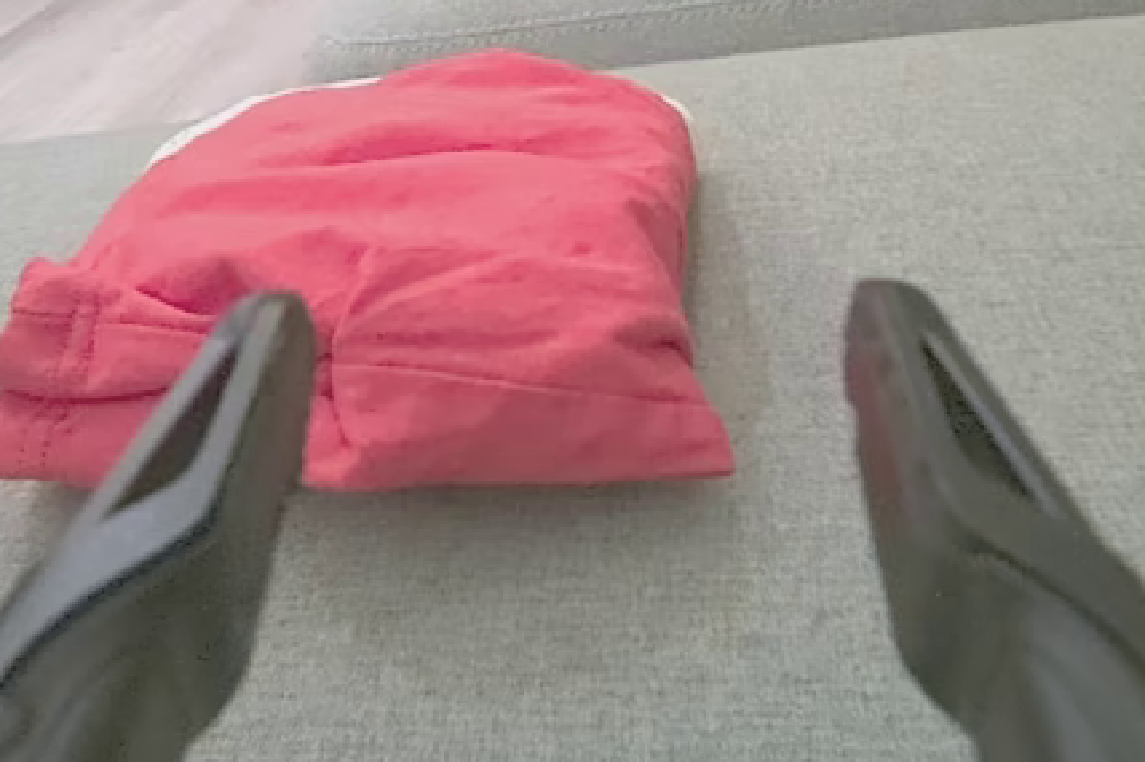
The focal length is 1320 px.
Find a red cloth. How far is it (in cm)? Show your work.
Position in the image: (458, 193)
Edges: (19, 286), (680, 264)
Size in the image = √((680 − 19)² + (286 − 264)²) = 661 px
Physical size ≈ 13.8 cm
Depth = focal length × physical size / size in the image = 1320 × 13.8 / 661 = 27.6 cm
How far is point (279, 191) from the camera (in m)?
0.299
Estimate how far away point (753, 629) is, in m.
0.235
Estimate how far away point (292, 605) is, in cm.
25.8
